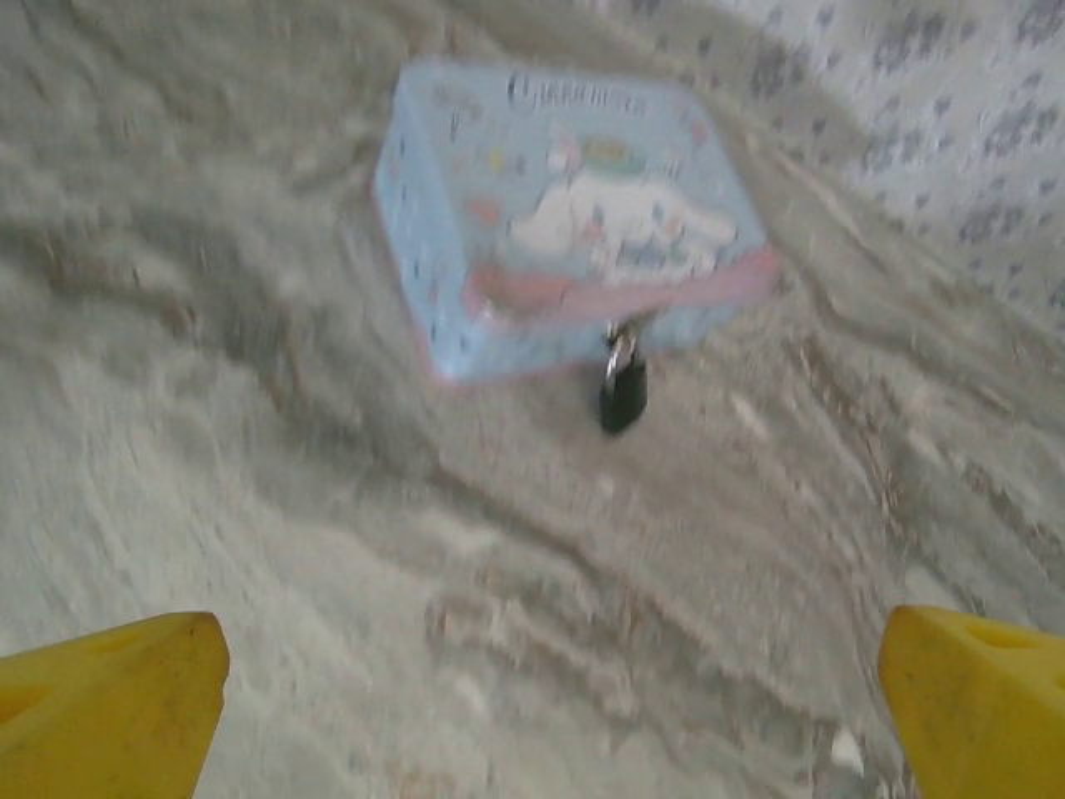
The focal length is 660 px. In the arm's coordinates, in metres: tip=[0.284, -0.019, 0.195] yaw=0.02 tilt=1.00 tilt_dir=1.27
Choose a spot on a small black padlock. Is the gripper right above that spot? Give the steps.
Small black padlock: pixel (623, 392)
Spot straight below the gripper: (333, 700)
Offset right in the image ~ 0.115 m
Offset up in the image ~ 0.139 m
Image right, in the arm's axes = (cos(yaw), sin(yaw)) = (cos(0.02), sin(0.02)) = (1.000, 0.020)
Image up, in the arm's axes = (-sin(yaw), cos(yaw)) = (-0.020, 1.000)
Move = offset right * image right + offset up * image up = 0.115 * (1.000, 0.020) + 0.139 * (-0.020, 1.000) = (0.112, 0.141) m
New position = tip + move = (0.284, -0.019) + (0.112, 0.141) = (0.396, 0.122) m
Distance to move = sqrt(0.112**2 + 0.141**2) = 0.180 m
Lined up (within 0.02 m)? 0.180 >= 0.02, so no
